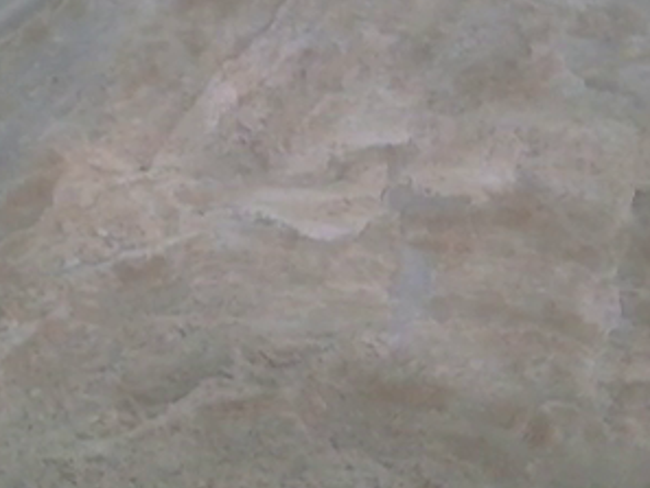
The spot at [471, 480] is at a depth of 18.7 cm.
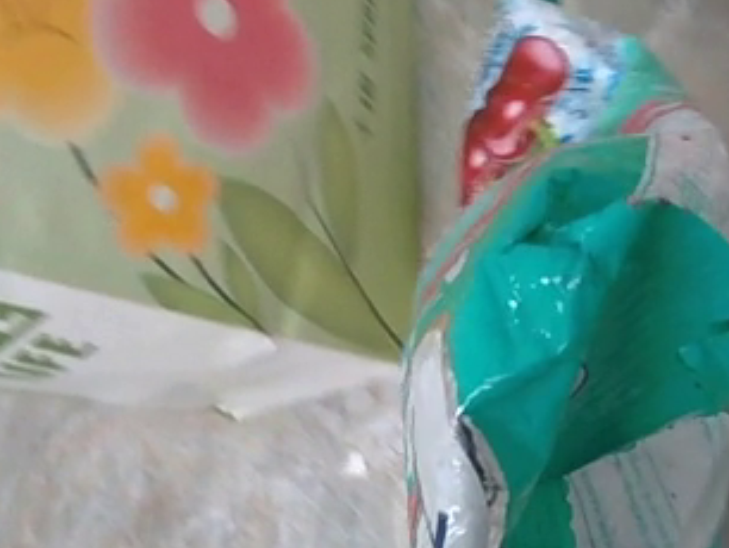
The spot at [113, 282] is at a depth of 23.1 cm.
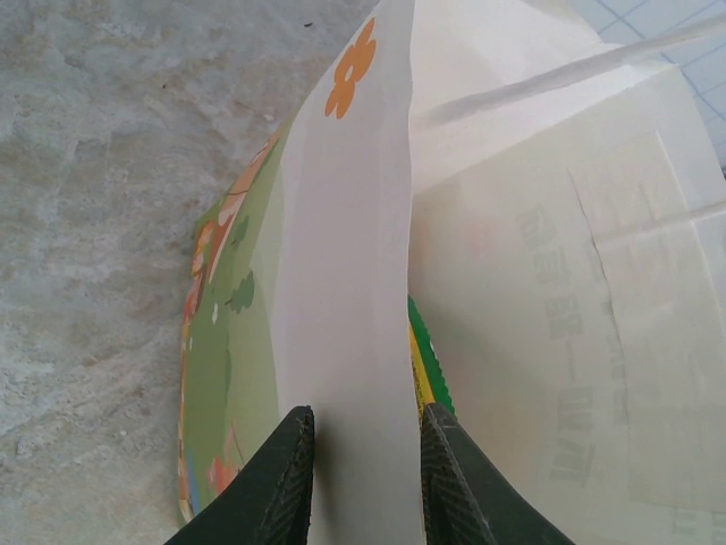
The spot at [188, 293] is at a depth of 29.7 cm.
